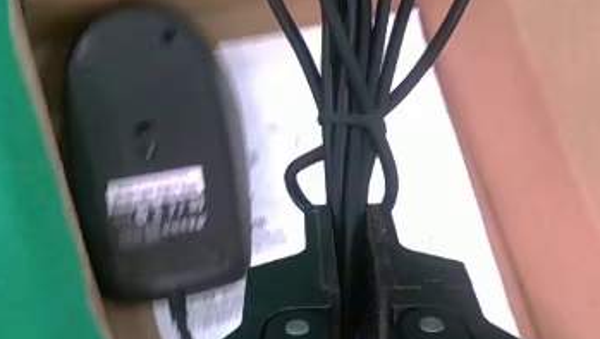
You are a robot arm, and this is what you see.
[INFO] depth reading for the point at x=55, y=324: 26.4 cm
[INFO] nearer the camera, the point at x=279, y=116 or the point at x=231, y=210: the point at x=231, y=210
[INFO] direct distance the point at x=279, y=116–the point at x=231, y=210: 6.6 cm
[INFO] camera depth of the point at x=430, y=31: 30.9 cm
